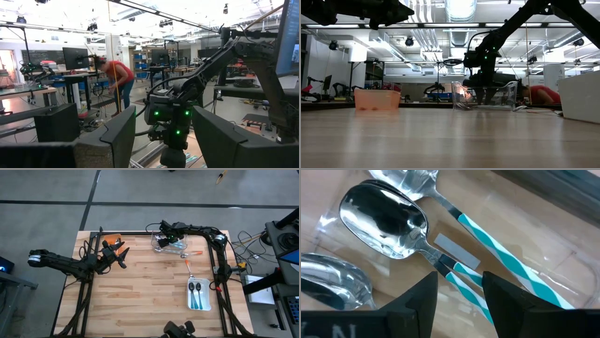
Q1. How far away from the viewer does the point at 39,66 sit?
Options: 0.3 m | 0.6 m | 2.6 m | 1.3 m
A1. 2.6 m

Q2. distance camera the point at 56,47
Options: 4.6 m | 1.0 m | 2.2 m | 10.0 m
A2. 4.6 m

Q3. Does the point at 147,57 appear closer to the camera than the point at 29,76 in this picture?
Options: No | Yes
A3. No

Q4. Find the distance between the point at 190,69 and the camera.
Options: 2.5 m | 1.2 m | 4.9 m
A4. 4.9 m

